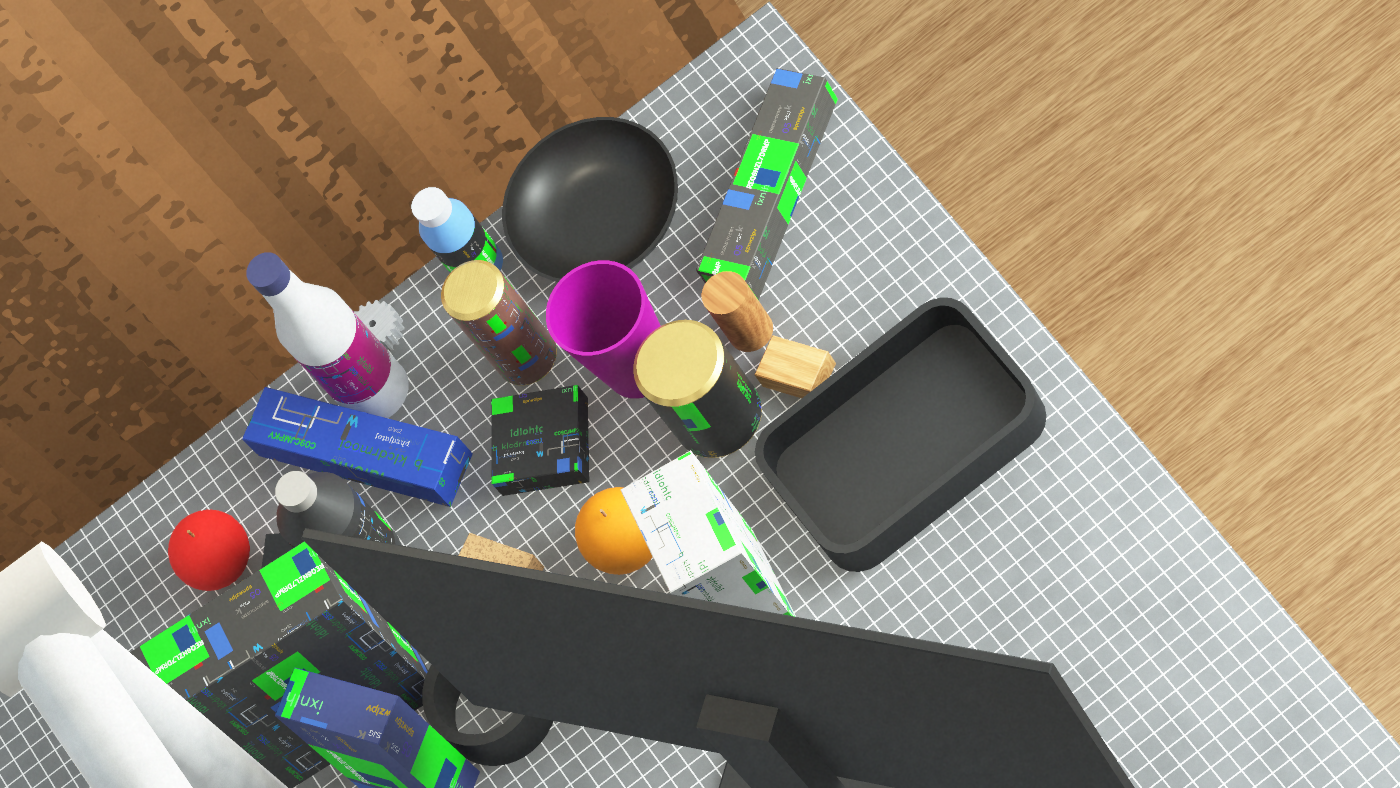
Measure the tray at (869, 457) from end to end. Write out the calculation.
Actual size: about 20.6 cm
Edges: (796, 515), (1005, 352)
Apparent size = sqrt((1005 - 796)^2 + (515 - 352)^2) = 265 px
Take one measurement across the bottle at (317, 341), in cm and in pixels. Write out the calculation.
Actual size: about 5.8 cm
Edges: (297, 359), (351, 311)
Apparent size = sqrt((351 - 297)^2 + (359 - 311)^2) = 72 px
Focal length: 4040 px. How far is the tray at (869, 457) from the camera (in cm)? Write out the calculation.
Distance from the camera = focal length * actual size / apparent size = 4040 * 20.6 / 265 = 314.1 cm
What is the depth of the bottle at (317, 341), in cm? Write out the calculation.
Distance from the camera = focal length * actual size / apparent size = 4040 * 5.8 / 72 = 325.4 cm
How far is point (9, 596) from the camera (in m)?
2.541
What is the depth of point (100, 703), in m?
2.530
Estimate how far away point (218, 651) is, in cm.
304.8
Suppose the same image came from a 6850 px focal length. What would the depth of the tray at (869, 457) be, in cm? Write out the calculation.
Distance from the camera = focal length * actual size / apparent size = 6850 * 20.6 / 265 = 532.5 cm
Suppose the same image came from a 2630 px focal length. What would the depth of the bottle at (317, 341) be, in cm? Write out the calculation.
Distance from the camera = focal length * actual size / apparent size = 2630 * 5.8 / 72 = 211.9 cm
